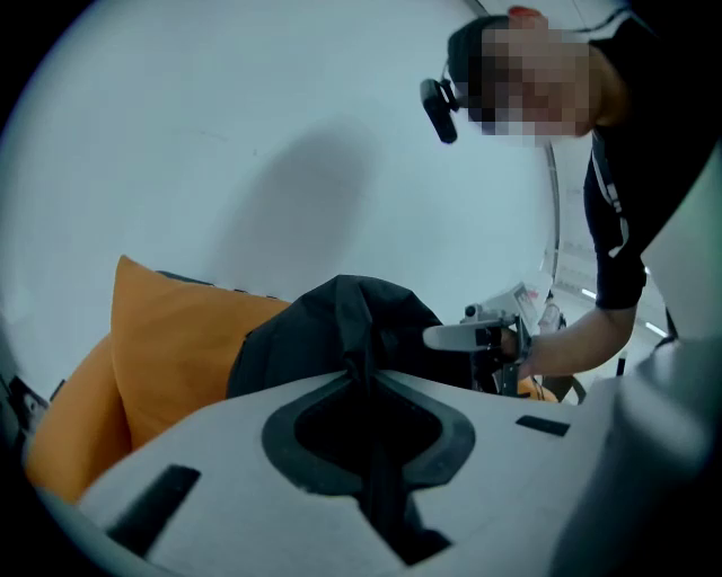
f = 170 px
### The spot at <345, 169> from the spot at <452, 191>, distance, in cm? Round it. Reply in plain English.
A string stretched from the spot at <345, 169> to the spot at <452, 191> would measure 41 centimetres.

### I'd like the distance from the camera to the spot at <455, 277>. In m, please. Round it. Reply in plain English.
The spot at <455, 277> appears at a camera distance of 0.69 metres.

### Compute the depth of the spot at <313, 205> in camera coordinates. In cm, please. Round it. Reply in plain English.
The range from the camera to the spot at <313, 205> is 34 centimetres.

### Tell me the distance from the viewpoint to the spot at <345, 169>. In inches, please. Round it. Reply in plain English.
The spot at <345, 169> is at a depth of 14 inches.

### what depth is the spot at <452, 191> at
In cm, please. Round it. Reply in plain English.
Seen from the camera, the spot at <452, 191> lies at a depth of 52 centimetres.

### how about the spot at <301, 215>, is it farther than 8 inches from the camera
yes

